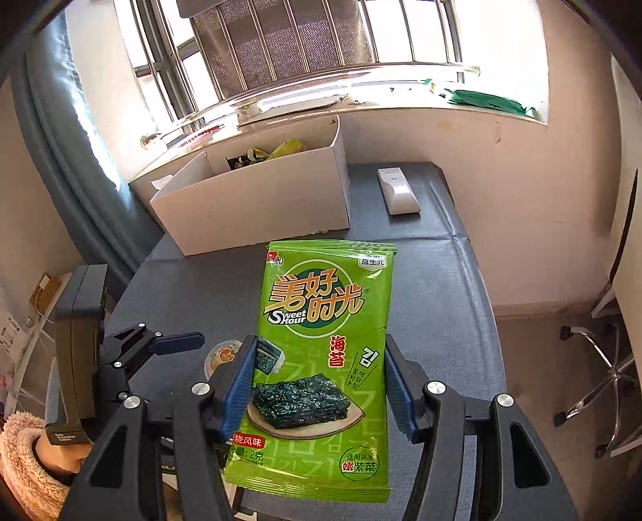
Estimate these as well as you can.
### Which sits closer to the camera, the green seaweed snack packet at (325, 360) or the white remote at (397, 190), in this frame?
The nearer one is the green seaweed snack packet.

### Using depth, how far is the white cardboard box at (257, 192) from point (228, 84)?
Just about 83.8 centimeters.

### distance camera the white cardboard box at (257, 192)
29.3 centimeters from the camera.

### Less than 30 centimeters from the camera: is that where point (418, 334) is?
yep

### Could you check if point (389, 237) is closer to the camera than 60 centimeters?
yep

